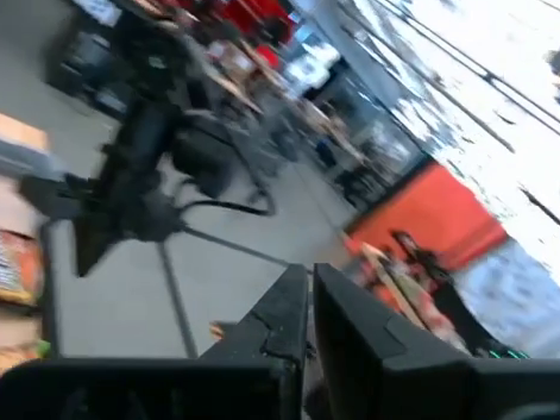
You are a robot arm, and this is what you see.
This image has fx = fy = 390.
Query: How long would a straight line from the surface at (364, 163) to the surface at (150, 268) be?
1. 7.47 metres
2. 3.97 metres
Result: 2
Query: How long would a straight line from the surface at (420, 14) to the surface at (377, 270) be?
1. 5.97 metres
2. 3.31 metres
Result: 2
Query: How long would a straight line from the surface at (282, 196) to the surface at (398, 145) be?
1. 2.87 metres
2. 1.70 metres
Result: 2
